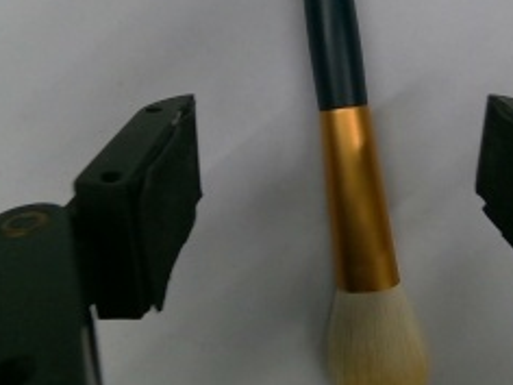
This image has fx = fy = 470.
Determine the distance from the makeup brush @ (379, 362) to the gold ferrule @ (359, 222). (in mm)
Around 35 mm, point to point.
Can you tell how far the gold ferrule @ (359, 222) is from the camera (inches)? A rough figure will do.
Maybe 5 in.
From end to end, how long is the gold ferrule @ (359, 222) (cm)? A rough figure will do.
Somewhere around 5 cm.
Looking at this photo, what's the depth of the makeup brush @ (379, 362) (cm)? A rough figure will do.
The camera is 12 cm from the makeup brush @ (379, 362).
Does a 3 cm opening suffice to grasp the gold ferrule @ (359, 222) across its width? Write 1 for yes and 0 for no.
1
